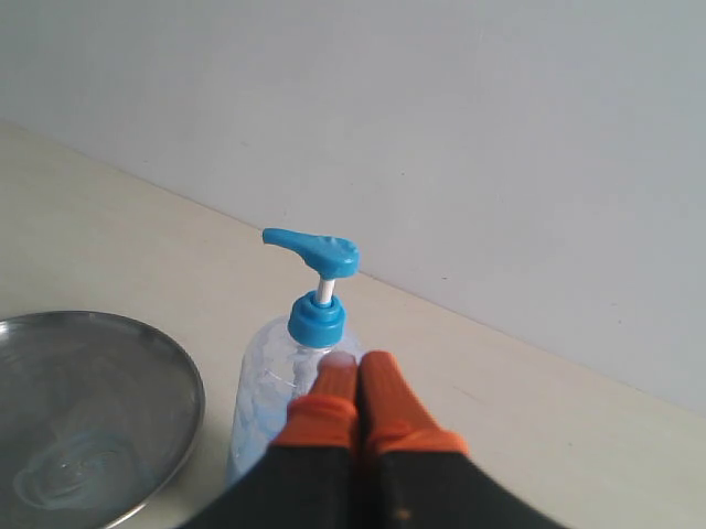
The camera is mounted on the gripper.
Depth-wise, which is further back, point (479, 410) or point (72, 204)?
point (72, 204)
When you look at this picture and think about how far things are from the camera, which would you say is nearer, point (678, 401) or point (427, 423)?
point (427, 423)
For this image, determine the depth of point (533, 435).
58.5 cm
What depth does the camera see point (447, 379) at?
63.2 cm
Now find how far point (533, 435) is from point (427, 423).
56.0 cm
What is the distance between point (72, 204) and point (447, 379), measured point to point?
57.1 cm
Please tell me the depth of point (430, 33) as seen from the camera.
60.0 cm
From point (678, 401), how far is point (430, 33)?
53.0 cm
